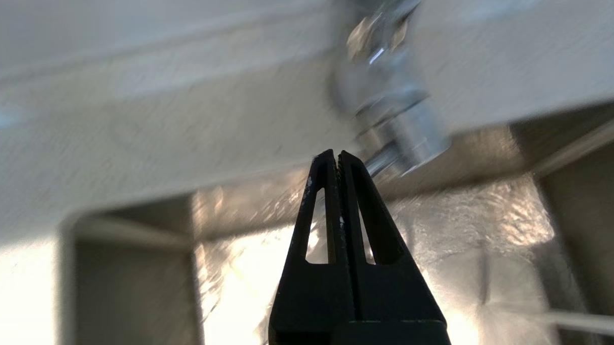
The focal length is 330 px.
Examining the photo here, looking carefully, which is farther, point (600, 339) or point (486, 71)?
point (600, 339)

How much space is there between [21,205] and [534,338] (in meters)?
0.557

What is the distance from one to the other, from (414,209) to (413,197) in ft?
0.056

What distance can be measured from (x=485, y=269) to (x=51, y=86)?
20.55 inches

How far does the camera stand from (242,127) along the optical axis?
0.274 metres

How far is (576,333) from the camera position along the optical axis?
0.376 metres

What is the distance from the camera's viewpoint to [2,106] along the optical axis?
11.49 inches

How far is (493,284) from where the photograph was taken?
0.418 metres

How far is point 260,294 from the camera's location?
442 mm

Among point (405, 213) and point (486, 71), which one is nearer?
point (486, 71)

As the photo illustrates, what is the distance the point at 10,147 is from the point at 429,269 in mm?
470

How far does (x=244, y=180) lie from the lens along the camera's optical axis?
267mm

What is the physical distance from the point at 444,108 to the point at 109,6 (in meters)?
0.272

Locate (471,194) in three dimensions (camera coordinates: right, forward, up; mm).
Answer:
(224, 443, -29)

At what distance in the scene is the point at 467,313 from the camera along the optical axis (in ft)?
1.347

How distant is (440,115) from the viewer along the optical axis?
256 mm

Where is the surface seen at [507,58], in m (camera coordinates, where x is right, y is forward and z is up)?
(0.164, 0.265, 0.093)

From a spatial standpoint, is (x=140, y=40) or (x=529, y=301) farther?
(x=529, y=301)

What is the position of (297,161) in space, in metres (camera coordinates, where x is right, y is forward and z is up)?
(-0.007, 0.258, 0.009)

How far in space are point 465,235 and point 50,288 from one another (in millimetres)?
449

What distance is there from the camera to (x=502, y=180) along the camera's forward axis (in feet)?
1.420
